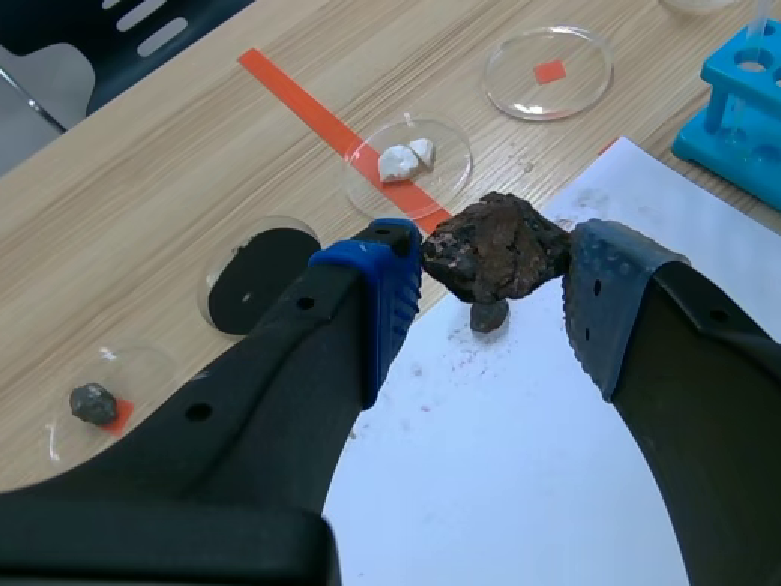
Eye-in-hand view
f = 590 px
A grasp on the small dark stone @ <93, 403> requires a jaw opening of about twenty-seven millimetres.
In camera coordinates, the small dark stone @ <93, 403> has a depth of three hundred fifty-four millimetres.
